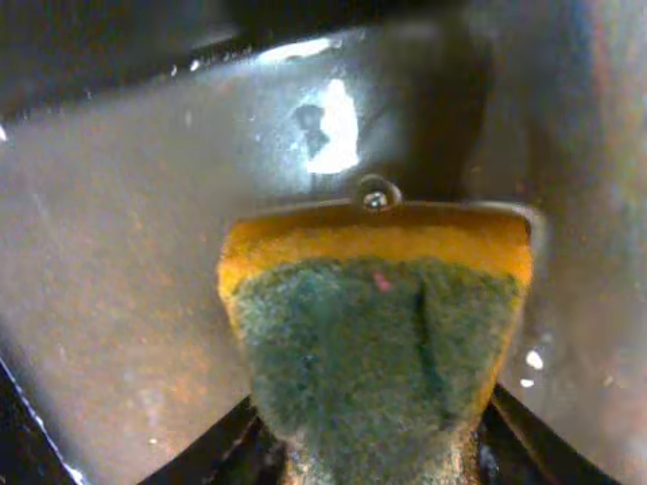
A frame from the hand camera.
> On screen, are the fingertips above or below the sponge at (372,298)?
below
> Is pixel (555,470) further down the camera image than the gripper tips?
yes
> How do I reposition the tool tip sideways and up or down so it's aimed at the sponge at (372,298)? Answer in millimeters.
1 mm to the left / 37 mm up
